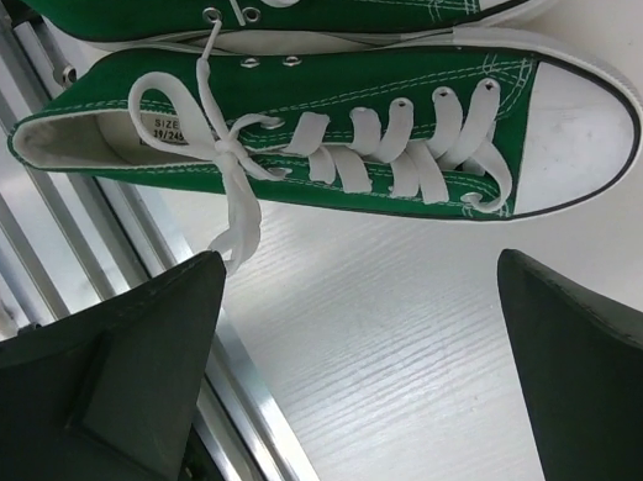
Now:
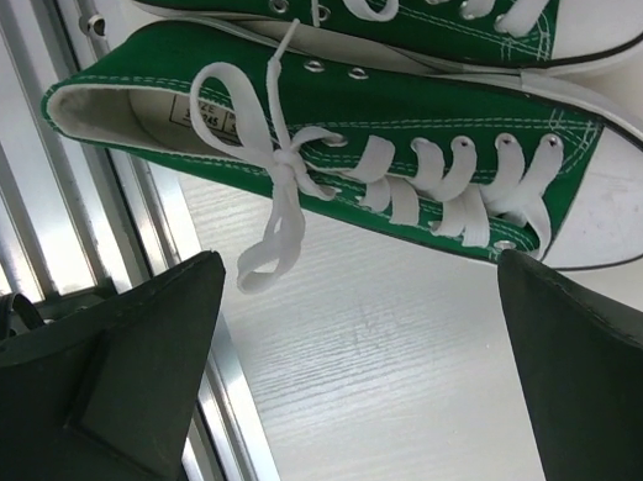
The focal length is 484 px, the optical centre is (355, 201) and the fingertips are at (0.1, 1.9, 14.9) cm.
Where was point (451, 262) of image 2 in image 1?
[436, 232]
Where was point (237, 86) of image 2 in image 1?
[174, 92]
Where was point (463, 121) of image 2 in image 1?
[399, 84]
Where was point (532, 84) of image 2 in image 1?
[463, 37]
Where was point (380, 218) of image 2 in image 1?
[337, 192]
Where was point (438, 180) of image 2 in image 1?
[377, 142]
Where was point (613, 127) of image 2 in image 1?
[549, 60]
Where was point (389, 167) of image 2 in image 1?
[323, 137]
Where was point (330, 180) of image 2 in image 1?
[274, 161]
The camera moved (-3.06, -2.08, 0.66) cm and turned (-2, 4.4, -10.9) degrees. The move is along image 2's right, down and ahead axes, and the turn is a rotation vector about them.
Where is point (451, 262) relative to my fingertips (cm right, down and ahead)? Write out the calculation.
Match in image 1: (436, 232)
Lens distortion: small
Corrected for the turn = (436, 232) rotated by (2, -4.4, 10.9) degrees = (393, 226)
Shift in x = 393 − 451 = -58 px
Pixels from centre = 393 − 355 = 38 px
Depth = (focal length × move right − pixels from centre × move ahead) / shift = (484 × (-3.06) − 38 × 0.66) / (-58) = (-1481.04 − 25.08) / (-58) = -1506.12 / (-58) = 26.0 cm
Right of the camera = (x − centre x) × depth / focal length = (451 − 355) × 26.0 / 484 = 5.2 cm
Down from the camera = (y − centre y) × depth / focal length = (262 − 201) × 26.0 / 484 = 3.3 cm
Offset = (right, down, depth) − fingertips = (5.2, 3.3, 26.0) − (0.1, 1.9, 14.9) = (5.1, 1.4, 11.1) cm
Would closing now pinch that exact spot? no
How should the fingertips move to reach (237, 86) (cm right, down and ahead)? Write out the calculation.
Match in image 1: (174, 92)
Lens distortion: small
Corrected for the turn = (174, 92) rotated by (2, -4.4, 10.9) degrees = (155, 33)
Shift in x = 155 − 237 = -82 px
Pixels from centre = 155 − 355 = -200 px
Depth = (focal length × move right − pixels from centre × move ahead) / shift = (484 × (-3.06) − (-200) × 0.66) / (-82) = (-1481.04 − (-132)) / (-82) = -1349.04 / (-82) = 16.5 cm
Right of the camera = (x − centre x) × depth / focal length = (237 − 355) × 16.5 / 484 = -4.0 cm
Down from the camera = (y − centre y) × depth / focal length = (86 − 201) × 16.5 / 484 = -3.9 cm
Offset = (right, down, depth) − fingertips = (-4.0, -3.9, 16.5) − (0.1, 1.9, 14.9) = (-4.1, -5.8, 1.6) cm
Would closing now pinch that exact spot? no
